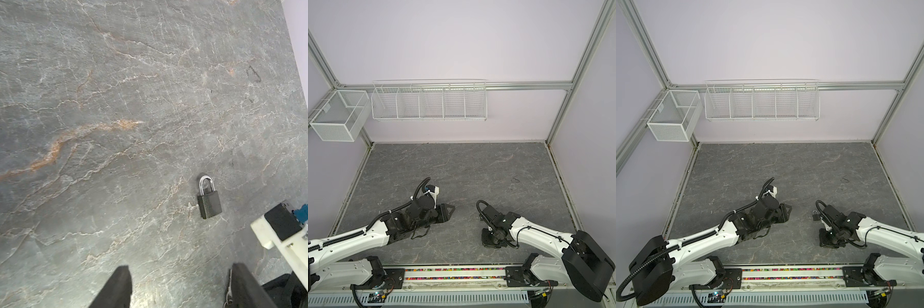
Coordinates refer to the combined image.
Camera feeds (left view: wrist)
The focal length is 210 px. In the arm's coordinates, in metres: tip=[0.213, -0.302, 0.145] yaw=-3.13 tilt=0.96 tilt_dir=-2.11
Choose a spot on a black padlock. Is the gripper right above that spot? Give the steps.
Black padlock: pixel (209, 201)
Where the gripper would land: (88, 253)
Offset right in the image ≈ 0.142 m
Offset up in the image ≈ 0.051 m
Image right, in the arm's axes = (cos(yaw), sin(yaw)) = (cos(-3.13), sin(-3.13)) = (-1.000, -0.012)
Image up, in the arm's axes = (-sin(yaw), cos(yaw)) = (0.012, -1.000)
Move = offset right × image right + offset up × image up = 0.142 × (-1.000, -0.012) + 0.051 × (0.012, -1.000) = (-0.141, -0.053) m
Goal = tip + move = (0.213, -0.302) + (-0.141, -0.053) = (0.072, -0.355) m
Length of the move = √((-0.141)² + (-0.053)²) = 0.151 m
Lined up (within 0.02 m)? 0.151 ≥ 0.02, so no
